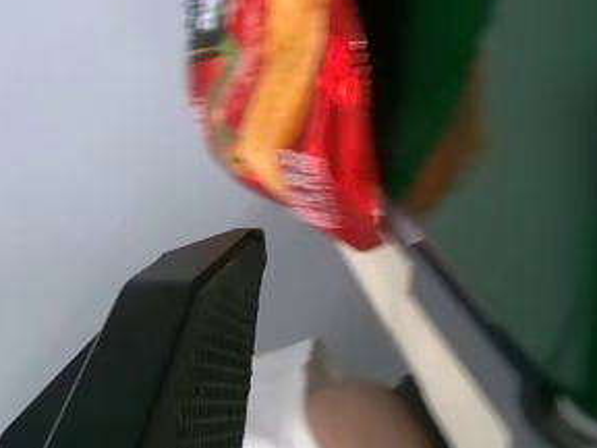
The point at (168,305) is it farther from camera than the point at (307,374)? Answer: no
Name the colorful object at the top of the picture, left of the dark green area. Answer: A shiny, mostly red packet
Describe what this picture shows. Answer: A blurry close-up shows a shiny red and yellow packet near a black ridged gripper finger, with a pale surface on the left and a dark green area on the right.
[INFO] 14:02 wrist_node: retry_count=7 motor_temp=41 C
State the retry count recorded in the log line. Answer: 7
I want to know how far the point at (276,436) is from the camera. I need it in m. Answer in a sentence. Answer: It's about 0.688 m away.
